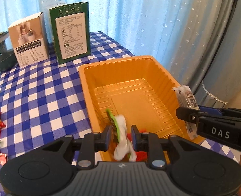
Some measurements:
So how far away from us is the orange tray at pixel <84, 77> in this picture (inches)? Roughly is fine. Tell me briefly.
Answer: Around 11 inches.
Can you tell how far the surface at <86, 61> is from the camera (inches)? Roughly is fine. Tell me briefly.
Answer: Estimated at 16 inches.
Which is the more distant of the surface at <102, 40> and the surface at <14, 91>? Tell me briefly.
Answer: Probably the surface at <102, 40>.
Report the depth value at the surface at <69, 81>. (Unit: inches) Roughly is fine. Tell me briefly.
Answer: Looks like 14 inches.
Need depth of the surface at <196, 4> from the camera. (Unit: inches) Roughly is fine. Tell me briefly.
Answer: About 25 inches from the camera.
